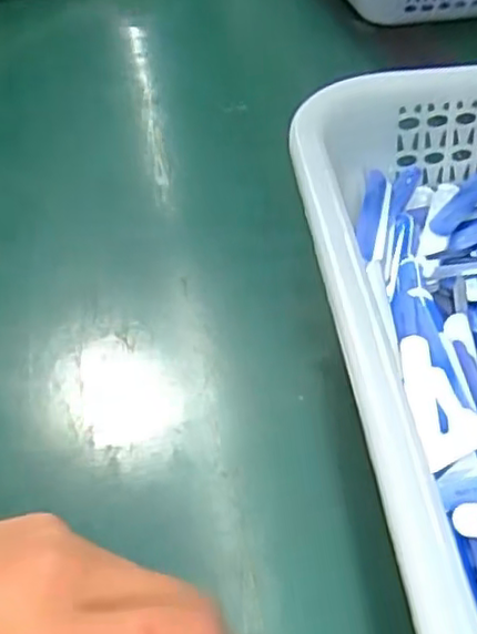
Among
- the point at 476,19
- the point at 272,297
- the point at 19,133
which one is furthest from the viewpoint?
the point at 476,19

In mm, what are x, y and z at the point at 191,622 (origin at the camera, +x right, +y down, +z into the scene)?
(-11, 75, 180)

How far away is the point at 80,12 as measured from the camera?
584mm

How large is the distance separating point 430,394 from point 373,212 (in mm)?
90

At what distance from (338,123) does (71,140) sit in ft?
0.662

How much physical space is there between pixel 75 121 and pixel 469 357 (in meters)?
0.303

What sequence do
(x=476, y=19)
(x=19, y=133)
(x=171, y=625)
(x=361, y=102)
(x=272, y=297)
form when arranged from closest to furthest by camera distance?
(x=171, y=625) → (x=361, y=102) → (x=272, y=297) → (x=19, y=133) → (x=476, y=19)

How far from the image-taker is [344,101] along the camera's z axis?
306 mm

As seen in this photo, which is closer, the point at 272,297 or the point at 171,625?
the point at 171,625

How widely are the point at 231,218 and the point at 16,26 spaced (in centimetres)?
28.4

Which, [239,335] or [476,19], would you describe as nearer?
[239,335]

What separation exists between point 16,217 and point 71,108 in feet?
0.375

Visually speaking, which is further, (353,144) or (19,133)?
(19,133)

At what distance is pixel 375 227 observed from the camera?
0.304 meters

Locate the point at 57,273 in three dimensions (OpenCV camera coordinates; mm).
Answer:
(-89, -21, 373)

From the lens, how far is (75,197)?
0.408m

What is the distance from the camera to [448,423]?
24.8 centimetres

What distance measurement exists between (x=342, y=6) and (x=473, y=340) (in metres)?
0.384

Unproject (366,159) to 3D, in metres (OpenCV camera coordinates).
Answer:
(0.056, -0.069, 0.320)

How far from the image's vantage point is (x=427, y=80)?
31.0 cm

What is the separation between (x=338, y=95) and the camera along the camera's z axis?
1.002ft

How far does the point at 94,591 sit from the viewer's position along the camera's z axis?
0.614ft

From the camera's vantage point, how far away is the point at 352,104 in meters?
0.308
